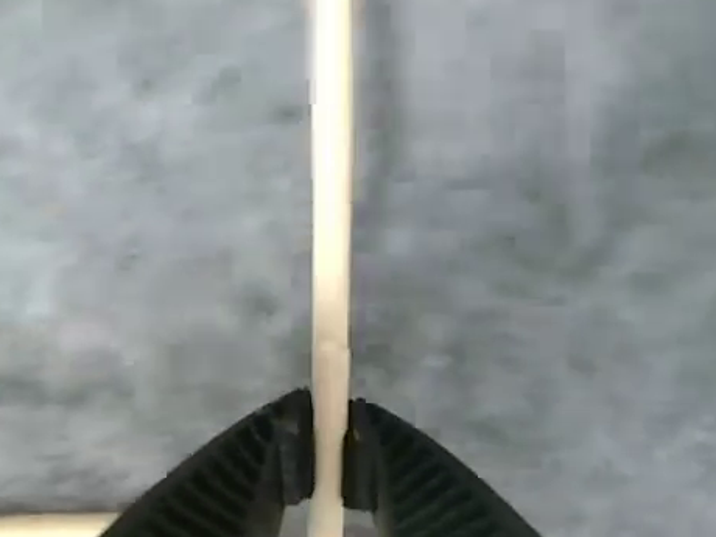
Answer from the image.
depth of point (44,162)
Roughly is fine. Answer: 12 centimeters
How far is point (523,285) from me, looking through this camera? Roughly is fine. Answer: 13 centimeters
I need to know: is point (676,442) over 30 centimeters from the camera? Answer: No
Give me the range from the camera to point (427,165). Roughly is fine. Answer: 12 centimeters
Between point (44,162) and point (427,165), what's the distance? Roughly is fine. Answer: 6 centimeters
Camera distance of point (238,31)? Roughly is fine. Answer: 12 centimeters
